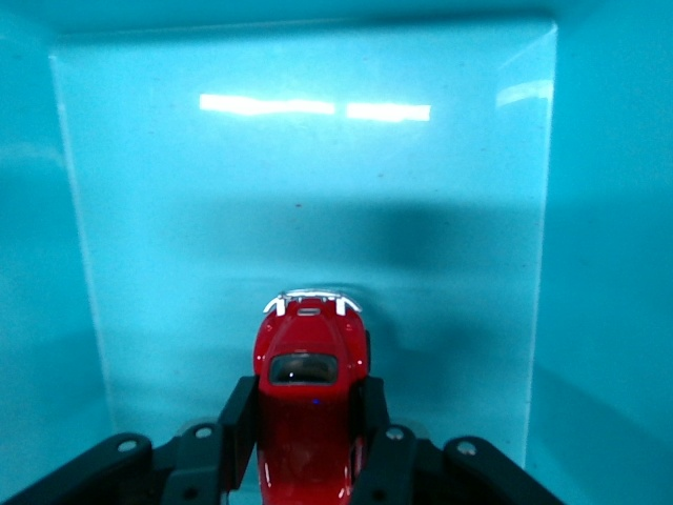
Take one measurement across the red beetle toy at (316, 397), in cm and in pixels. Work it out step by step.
Physical size ≈ 3.2 cm
Endpoints: (259, 397), (354, 397)
Size in pixels = 354 - 259 = 95 px
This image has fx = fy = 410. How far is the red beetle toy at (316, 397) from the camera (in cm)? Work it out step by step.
Distance from the camera = focal length × physical size / size in pixels = 410 × 3.2 / 95 = 13.8 cm
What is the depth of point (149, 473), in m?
0.106
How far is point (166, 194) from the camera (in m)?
0.188
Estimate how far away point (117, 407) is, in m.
0.215
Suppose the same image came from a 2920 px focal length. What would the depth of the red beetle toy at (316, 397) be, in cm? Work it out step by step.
Distance from the camera = focal length × physical size / size in pixels = 2920 × 3.2 / 95 = 98.4 cm
